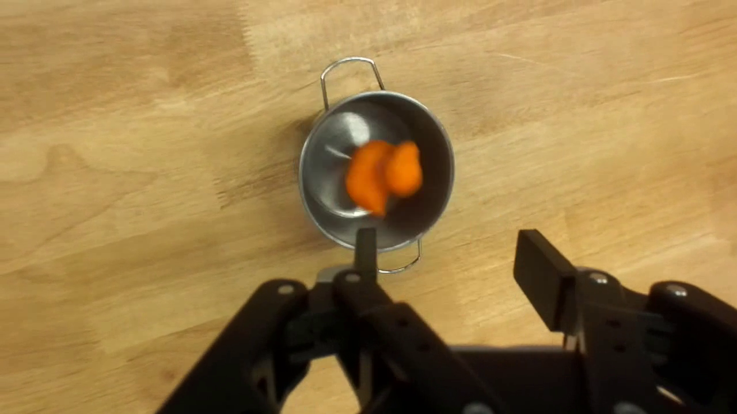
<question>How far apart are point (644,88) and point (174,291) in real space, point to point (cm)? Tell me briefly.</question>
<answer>It's about 40.0 cm.</answer>
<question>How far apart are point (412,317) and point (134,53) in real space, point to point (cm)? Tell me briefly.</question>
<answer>It's about 27.0 cm.</answer>
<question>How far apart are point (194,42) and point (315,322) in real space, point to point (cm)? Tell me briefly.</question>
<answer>It's about 23.9 cm.</answer>
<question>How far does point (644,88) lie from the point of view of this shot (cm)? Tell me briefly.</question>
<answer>The camera is 34.6 cm from point (644,88).</answer>
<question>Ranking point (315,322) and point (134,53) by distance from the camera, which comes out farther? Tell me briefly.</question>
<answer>Point (134,53) is further away.</answer>
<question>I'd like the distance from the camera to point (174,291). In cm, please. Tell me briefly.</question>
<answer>Point (174,291) sits about 30.4 cm away.</answer>
